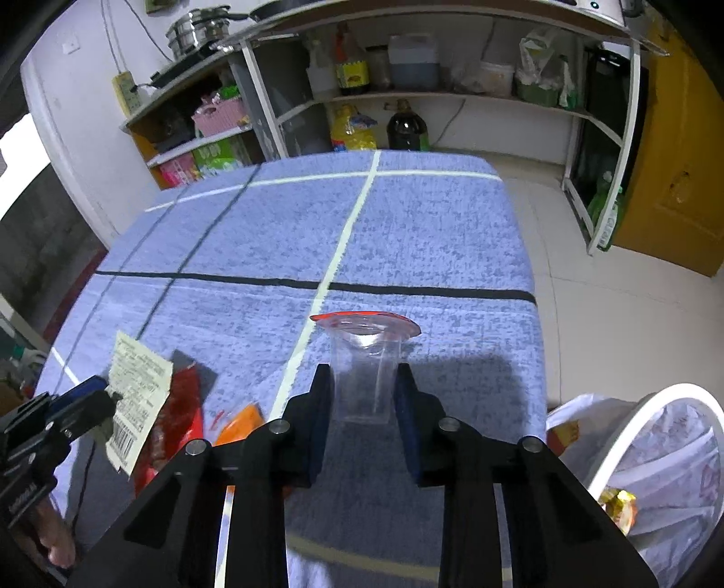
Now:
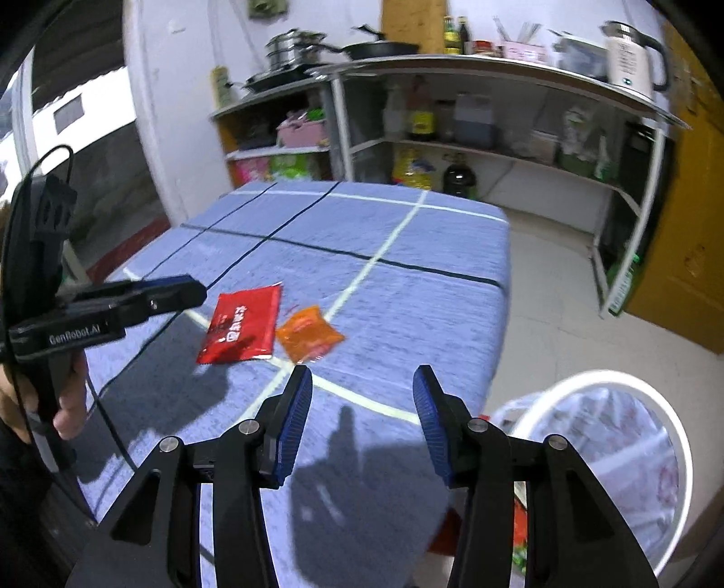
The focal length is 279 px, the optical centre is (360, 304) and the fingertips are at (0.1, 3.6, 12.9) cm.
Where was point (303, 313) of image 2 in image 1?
[235, 427]
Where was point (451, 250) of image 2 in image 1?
[442, 245]
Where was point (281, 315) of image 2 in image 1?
[207, 426]
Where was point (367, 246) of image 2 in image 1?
[309, 261]
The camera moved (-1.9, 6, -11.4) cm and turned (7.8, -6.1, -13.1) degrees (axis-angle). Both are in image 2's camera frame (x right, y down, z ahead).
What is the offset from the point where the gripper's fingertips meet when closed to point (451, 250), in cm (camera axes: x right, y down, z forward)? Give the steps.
In image 1: (442, 245)
Lens distortion: small
Corrected for the turn = (442, 245) rotated by (-7.8, 6.1, 13.1) degrees = (481, 306)
Shift in y = 306 - 250 = 56 px
Pixels from centre = 306 - 304 = 2 px
Depth = (focal length * move down - pixels from centre * move ahead) / shift = (279 * 6 - 2 * (-11.4)) / 56 = (1674 - (-22.8)) / 56 = 1696.8 / 56 = 30.3 cm
Right of the camera ~ 10.3 cm
Down from the camera ~ -6.1 cm
From the fingertips = (right, down, depth) - fingertips = (10.3, -6.1, 30.3) - (0.1, 3.6, 12.9) = (10.2, -9.7, 17.4) cm
Between the fingers? no
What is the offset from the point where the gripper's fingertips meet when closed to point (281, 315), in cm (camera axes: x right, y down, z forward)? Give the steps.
In image 1: (207, 426)
Lens distortion: too large to triangulate
Estimated depth ~ 25.3 cm
Right of the camera ~ -7.4 cm
Down from the camera ~ 1.1 cm
From the fingertips = (right, down, depth) - fingertips = (-7.4, 1.1, 25.3) - (0.1, 3.6, 12.9) = (-7.5, -2.5, 12.4) cm
Between the fingers? no
